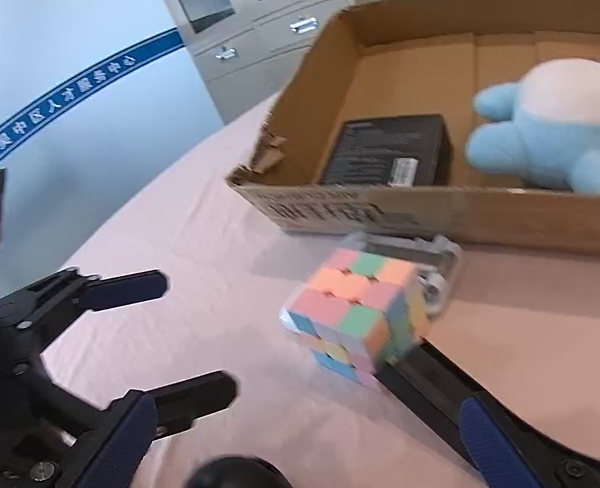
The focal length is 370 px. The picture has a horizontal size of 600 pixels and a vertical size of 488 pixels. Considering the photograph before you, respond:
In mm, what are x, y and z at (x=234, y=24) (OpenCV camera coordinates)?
(-253, -852, 1229)

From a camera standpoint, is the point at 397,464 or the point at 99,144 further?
the point at 99,144

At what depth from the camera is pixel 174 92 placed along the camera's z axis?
4.699 feet

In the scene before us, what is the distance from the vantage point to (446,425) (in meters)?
0.146

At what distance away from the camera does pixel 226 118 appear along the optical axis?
1.573 m

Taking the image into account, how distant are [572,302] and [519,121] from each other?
0.406 feet

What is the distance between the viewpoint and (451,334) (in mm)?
208

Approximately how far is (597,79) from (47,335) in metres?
0.363

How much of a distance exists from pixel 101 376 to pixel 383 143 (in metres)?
0.332

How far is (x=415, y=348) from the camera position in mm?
183

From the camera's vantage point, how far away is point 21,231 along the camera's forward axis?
1.098 metres

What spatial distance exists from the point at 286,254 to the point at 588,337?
254 mm

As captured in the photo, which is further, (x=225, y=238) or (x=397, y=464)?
(x=225, y=238)

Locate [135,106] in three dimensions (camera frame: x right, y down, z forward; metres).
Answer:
(-0.667, -0.570, 1.328)

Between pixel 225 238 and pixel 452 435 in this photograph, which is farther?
pixel 225 238

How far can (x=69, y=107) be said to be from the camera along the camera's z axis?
1091mm

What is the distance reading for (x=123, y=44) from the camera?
1.205m
